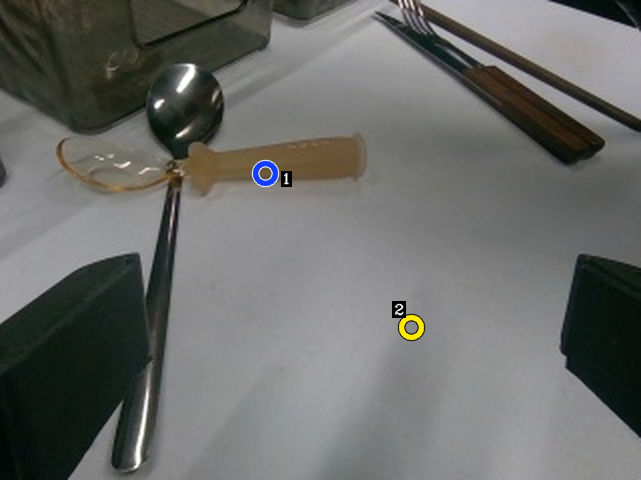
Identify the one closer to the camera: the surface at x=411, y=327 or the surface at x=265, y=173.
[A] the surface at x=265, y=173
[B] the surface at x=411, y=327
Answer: B
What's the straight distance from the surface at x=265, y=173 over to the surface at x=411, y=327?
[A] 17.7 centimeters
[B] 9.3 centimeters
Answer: B
